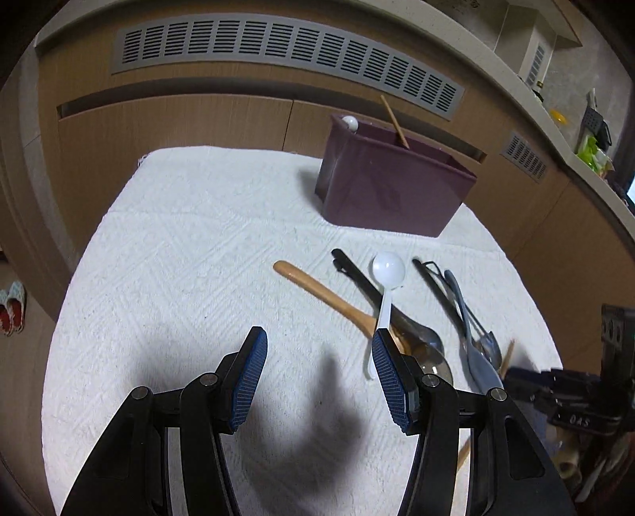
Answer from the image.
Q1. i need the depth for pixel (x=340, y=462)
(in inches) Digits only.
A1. 4.5

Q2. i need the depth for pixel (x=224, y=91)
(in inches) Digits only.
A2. 10.9

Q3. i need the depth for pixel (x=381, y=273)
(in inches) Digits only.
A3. 9.2

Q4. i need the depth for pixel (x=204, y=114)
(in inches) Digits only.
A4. 11.3

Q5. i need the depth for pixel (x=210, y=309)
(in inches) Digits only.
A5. 6.4

